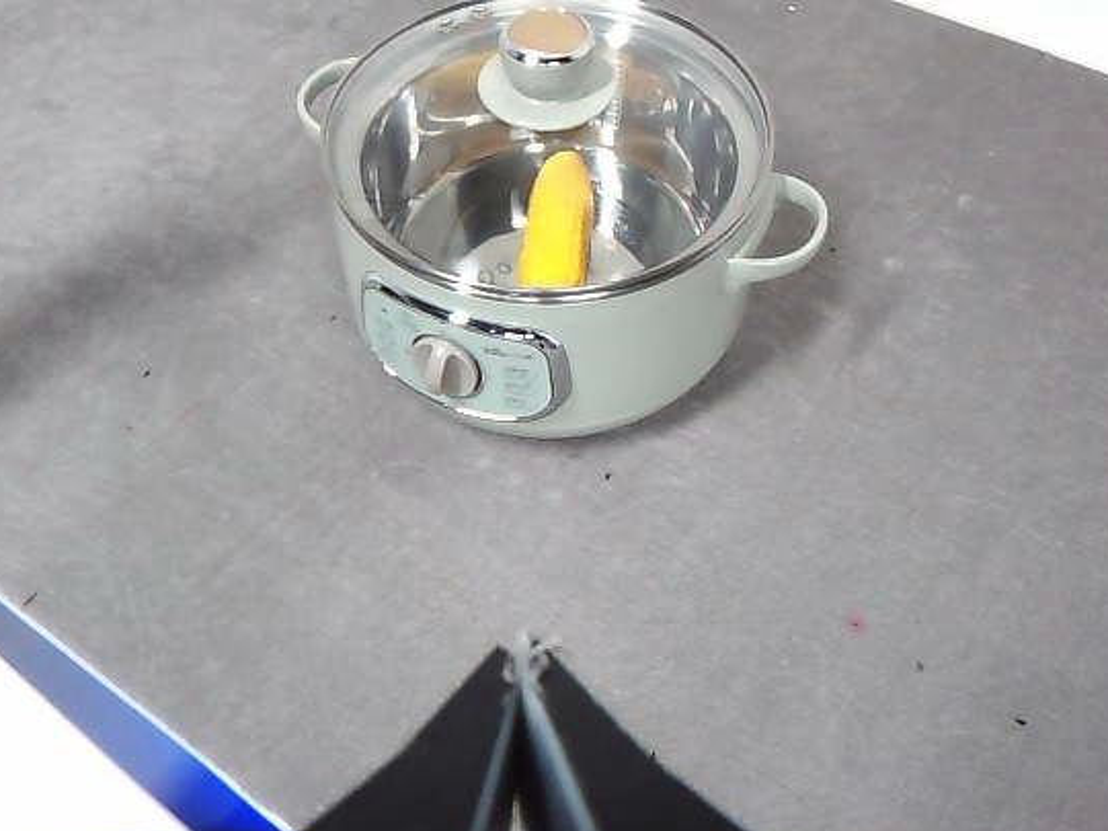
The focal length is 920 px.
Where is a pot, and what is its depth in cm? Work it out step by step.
Pixel: (616, 349)
Endpoints: (356, 304), (767, 103)
Apparent size = sqrt((767 - 356)^2 + (304 - 103)^2) = 458 px
True size: about 24.4 cm
Distance from the camera = focal length * true size / apparent size = 920 * 24.4 / 458 = 49.0 cm
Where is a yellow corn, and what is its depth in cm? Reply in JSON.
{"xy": [555, 218], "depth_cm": 54.8}
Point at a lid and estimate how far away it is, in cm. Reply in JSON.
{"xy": [548, 124], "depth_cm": 45.9}
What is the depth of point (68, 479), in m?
0.547
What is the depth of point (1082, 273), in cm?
61.1
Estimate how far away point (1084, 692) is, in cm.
47.2
